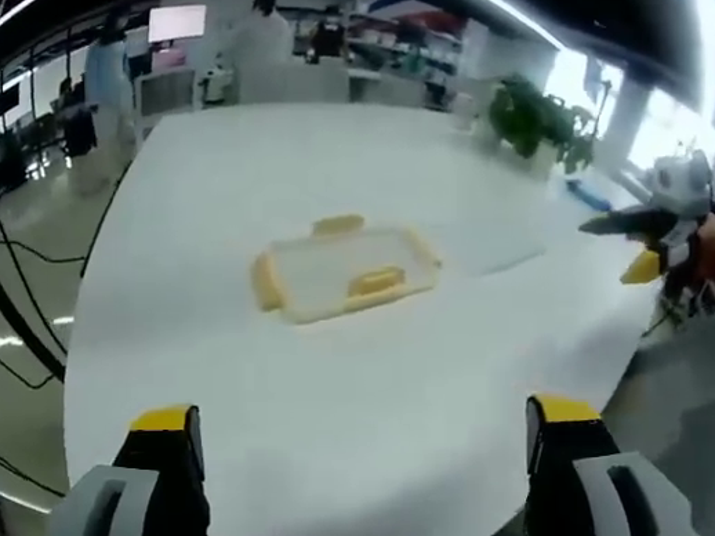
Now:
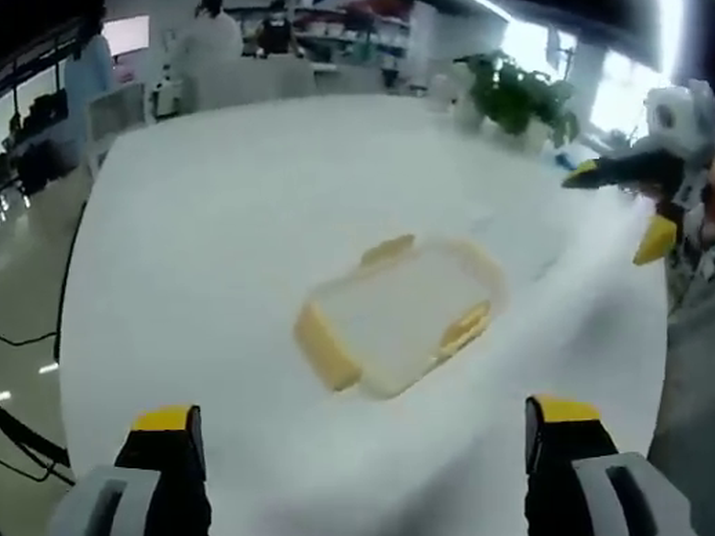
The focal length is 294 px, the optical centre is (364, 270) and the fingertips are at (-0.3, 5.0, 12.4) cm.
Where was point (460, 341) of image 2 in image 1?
[370, 298]
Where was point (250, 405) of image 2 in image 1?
[202, 310]
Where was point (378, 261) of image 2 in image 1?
[331, 233]
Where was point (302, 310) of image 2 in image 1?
[259, 256]
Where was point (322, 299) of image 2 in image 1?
[276, 252]
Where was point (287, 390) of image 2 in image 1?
[231, 305]
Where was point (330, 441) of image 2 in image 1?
[246, 343]
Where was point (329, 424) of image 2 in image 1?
[250, 335]
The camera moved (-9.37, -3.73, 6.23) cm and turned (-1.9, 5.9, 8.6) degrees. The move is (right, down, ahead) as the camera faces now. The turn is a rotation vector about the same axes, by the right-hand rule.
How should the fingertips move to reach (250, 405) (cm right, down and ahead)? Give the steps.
In image 1: (202, 310)
Lens distortion: too large to triangulate
Depth by eye ~ 17.2 cm
Right of the camera ~ -7.7 cm
Down from the camera ~ 9.1 cm
Offset = (right, down, depth) - fingertips = (-7.7, 9.1, 17.2) - (-0.3, 5.0, 12.4) = (-7.4, 4.1, 4.8) cm
Between the fingers? no
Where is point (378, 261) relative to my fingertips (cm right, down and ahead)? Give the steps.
In image 1: (331, 233)
Lens distortion: small
With the camera's turn undone = (331, 233) rotated by (1.9, -5.9, -8.6) degrees = (294, 230)
Parallax in x = 294 - 378 = -84 px
Pixels from centre = 294 - 364 = -70 px
Depth = (focal length * move right - pixels from centre * move ahead) / parallax = (294 * (-9.37) - (-70) * 6.23) / (-84) = (-2754.78 - (-436.1)) / (-84) = -2318.68 / (-84) = 27.6 cm
Right of the camera = (x - centre x) * depth / focal length = (378 - 364) * 27.6 / 294 = 1.3 cm
Down from the camera = (y - centre y) * depth / focal length = (261 - 270) * 27.6 / 294 = -0.8 cm
Offset = (right, down, depth) - fingertips = (1.3, -0.8, 27.6) - (-0.3, 5.0, 12.4) = (1.6, -5.8, 15.2) cm
Between the fingers? no
